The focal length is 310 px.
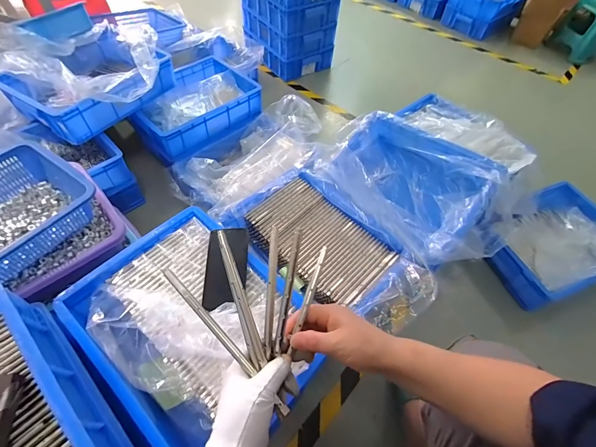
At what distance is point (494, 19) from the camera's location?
183.4cm

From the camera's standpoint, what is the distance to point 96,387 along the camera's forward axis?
46.0cm

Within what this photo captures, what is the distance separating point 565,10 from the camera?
1.918 m

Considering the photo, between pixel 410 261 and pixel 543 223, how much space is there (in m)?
0.651

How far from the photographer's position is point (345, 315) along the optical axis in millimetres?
355

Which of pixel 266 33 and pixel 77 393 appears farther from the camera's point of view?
pixel 266 33

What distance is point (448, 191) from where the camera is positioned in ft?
2.913

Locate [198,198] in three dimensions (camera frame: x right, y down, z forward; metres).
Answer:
(-0.310, -0.077, 0.961)

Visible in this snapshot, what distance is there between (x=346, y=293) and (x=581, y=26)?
7.501 feet

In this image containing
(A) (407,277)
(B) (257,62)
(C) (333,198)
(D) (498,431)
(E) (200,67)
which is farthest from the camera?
(B) (257,62)

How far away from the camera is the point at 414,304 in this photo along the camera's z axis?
23.91 inches

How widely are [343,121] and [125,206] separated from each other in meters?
0.942

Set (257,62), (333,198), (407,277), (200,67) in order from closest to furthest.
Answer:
(407,277), (333,198), (200,67), (257,62)

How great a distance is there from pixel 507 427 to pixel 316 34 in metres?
1.570

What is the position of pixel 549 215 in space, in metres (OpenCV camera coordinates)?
(0.831, -0.025, 1.020)

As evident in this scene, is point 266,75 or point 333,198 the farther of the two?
point 266,75

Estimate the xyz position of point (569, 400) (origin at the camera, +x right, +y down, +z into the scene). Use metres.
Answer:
(0.253, 0.165, 0.287)

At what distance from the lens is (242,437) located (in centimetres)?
27.6

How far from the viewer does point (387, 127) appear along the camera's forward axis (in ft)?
3.136

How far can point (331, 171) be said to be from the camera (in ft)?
2.829

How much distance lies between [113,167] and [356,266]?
0.748 metres

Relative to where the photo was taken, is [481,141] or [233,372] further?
[481,141]

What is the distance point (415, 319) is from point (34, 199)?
2.685 feet
